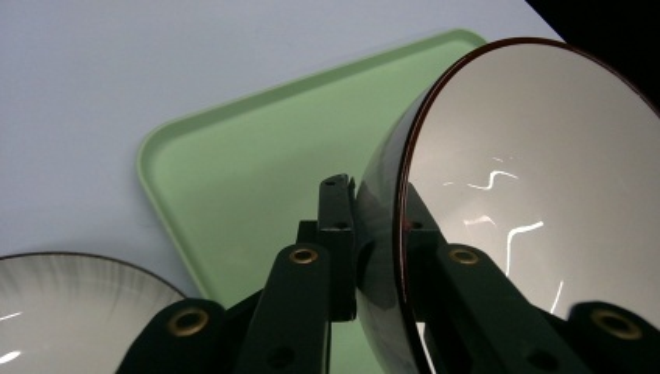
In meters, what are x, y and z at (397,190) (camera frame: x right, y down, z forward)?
(0.016, 0.001, 0.078)

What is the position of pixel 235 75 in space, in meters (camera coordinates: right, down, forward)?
(-0.077, -0.091, 0.274)

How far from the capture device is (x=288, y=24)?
318 millimetres

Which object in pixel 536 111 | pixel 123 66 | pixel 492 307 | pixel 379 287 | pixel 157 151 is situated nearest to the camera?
pixel 492 307

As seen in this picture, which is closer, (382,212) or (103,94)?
(382,212)

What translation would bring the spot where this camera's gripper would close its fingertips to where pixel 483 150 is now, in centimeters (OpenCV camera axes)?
(6.1, -2.4, 4.1)

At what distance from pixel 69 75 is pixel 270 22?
0.166 m

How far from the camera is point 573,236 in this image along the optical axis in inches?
6.28

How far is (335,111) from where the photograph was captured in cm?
28.7

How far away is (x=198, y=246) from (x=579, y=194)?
0.682 feet

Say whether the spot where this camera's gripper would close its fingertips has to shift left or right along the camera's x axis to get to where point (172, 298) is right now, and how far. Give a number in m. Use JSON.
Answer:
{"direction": "left", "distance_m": 0.091}

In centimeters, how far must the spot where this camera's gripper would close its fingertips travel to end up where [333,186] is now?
1.6

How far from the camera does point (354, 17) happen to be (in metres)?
0.352

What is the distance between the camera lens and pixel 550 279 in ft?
0.520

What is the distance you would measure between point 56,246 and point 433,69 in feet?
1.127

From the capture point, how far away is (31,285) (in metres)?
0.162

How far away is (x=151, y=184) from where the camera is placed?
0.702ft

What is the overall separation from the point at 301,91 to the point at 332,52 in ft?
0.215

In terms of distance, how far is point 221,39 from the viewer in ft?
0.937

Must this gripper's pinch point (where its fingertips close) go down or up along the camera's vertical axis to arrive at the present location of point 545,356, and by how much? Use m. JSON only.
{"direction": "down", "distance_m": 0.017}

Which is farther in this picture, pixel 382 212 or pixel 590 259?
pixel 590 259

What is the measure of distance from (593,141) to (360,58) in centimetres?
21.2

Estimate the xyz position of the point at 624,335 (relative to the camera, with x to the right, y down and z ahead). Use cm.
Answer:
(4.8, 2.4, 5.5)

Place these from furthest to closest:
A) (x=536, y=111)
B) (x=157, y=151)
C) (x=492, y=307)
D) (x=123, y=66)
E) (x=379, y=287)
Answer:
(x=123, y=66)
(x=157, y=151)
(x=536, y=111)
(x=379, y=287)
(x=492, y=307)

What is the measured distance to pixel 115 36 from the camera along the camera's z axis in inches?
10.07

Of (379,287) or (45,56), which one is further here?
(45,56)
